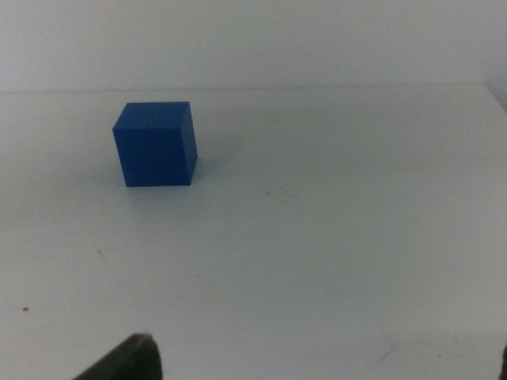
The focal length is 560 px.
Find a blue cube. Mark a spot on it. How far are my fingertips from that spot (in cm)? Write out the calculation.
Where the fingertips would meet: at (334, 370), depth ~ 11.9 cm
Blue cube: at (152, 129), depth ~ 42.6 cm
Ahead = object depth - fingertip depth = 42.6 - 11.9 = 30.7 cm
Right of the fingertips ~ -12.1 cm
Down from the fingertips ~ -10.2 cm
Straight-line distance = sqrt(ahead**2 + right**2 + down**2) = sqrt(30.7**2 + (-12.1)**2 + (-10.2)**2) = 34.5 cm
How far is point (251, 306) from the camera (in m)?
0.34
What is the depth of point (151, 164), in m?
0.45
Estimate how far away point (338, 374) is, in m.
0.30
